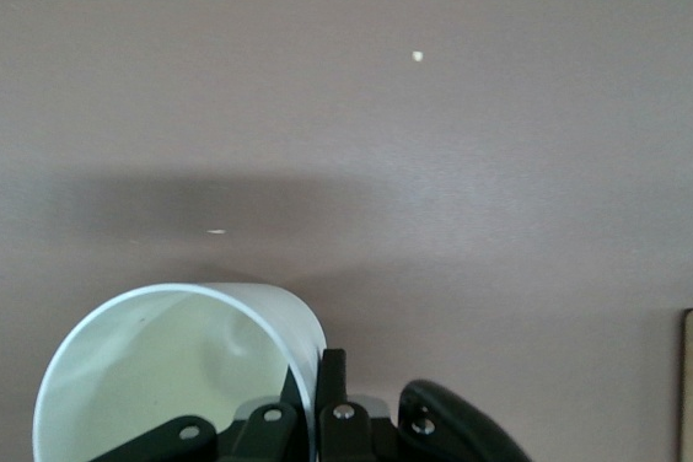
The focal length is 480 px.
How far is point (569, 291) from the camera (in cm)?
22.7
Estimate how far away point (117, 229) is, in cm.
22.2
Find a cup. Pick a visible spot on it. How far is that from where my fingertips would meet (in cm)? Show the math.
Where the fingertips would meet: at (318, 374), depth ≈ 16.4 cm
Cup: at (167, 352), depth ≈ 17.9 cm
Forward = object depth - fingertip depth = 17.9 - 16.4 = 1.5 cm
Right of the fingertips ≈ -5.8 cm
Down from the fingertips ≈ -0.3 cm
Straight-line distance = √(forward² + right² + down²) = √(1.5² + (-5.8)² + (-0.3)²) = 6.0 cm
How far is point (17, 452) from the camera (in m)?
0.218
